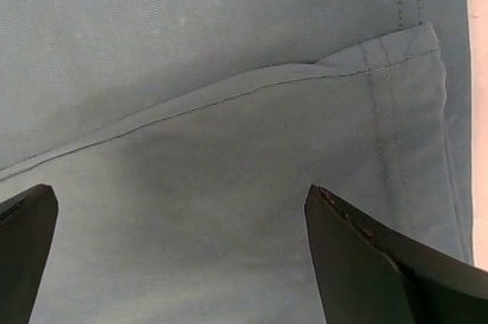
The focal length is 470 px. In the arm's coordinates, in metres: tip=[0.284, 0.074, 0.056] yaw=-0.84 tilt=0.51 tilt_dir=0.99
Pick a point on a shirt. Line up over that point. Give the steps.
Shirt: at (117, 10)
Where the gripper would land: (200, 142)
Offset right in the image ≈ -0.031 m
Offset up in the image ≈ 0.052 m
Image right, in the arm's axes = (cos(yaw), sin(yaw)) = (cos(-0.84), sin(-0.84)) = (0.667, -0.745)
Image up, in the arm's axes = (-sin(yaw), cos(yaw)) = (0.745, 0.667)
Move = offset right × image right + offset up × image up = -0.031 × (0.667, -0.745) + 0.052 × (0.745, 0.667) = (0.018, 0.058) m
Goal = tip + move = (0.284, 0.074) + (0.018, 0.058) = (0.302, 0.132) m
Distance to move = √(0.018² + 0.058²) = 0.061 m
Lined up before the move (within 0.02 m)? 0.061 ≥ 0.02, so no
